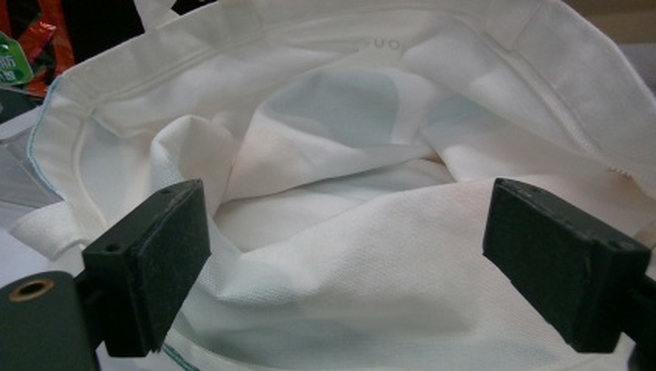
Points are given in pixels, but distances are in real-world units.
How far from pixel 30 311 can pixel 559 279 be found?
0.104 meters

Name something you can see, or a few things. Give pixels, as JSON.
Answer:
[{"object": "tote bag", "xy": [348, 203]}]

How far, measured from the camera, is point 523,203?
0.085m

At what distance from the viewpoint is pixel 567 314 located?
0.238 ft

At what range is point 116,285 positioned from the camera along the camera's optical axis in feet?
0.214

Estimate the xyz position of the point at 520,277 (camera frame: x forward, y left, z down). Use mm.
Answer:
(86, -50, 24)

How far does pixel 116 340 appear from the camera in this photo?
0.224 ft

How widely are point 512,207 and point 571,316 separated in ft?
0.092

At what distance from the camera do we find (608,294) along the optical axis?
6.6 cm

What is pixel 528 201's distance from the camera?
84 millimetres

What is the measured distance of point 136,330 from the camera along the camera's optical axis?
0.067m

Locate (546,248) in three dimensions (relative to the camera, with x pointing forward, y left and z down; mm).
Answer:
(78, -51, 15)

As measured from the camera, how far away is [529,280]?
8.3cm

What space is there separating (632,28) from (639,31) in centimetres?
2.8
